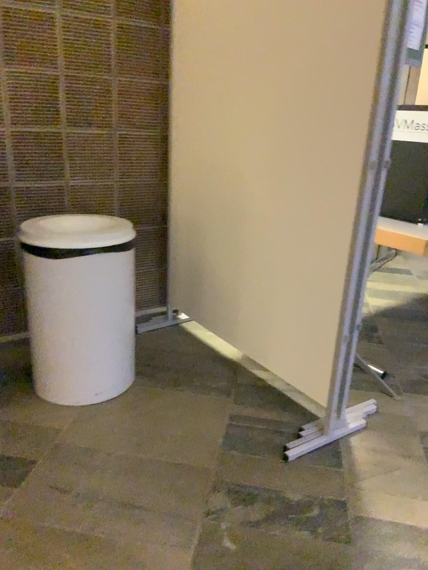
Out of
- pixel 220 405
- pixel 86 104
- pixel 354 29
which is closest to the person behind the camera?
pixel 354 29

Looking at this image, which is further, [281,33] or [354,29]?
[281,33]

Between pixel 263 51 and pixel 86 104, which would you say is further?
pixel 86 104

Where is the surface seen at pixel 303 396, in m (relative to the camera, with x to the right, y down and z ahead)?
(0.37, 0.48, 1.95)

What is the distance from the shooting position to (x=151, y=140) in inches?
100

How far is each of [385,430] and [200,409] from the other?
0.75 meters

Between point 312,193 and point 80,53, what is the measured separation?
133 cm

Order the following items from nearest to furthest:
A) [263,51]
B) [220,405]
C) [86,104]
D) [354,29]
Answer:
[354,29] < [263,51] < [220,405] < [86,104]

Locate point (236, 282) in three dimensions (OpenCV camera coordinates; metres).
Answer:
(0.10, 0.02, 2.15)

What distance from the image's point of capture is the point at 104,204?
2514 millimetres

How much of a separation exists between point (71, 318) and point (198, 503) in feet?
2.73

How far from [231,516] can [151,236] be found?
1654 millimetres

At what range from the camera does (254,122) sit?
6.18ft

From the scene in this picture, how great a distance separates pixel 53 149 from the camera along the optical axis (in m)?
2.28

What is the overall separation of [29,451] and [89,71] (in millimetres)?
1701

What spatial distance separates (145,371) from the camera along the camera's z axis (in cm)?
228

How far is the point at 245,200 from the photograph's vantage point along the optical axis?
79.0 inches

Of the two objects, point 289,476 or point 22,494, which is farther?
point 289,476

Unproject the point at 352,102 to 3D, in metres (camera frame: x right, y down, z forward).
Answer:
(0.44, -0.56, 1.50)

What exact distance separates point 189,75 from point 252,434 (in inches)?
63.5

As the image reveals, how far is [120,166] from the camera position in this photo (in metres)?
2.49

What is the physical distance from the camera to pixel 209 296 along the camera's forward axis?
2352 mm

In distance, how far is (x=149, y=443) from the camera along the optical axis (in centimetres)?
178
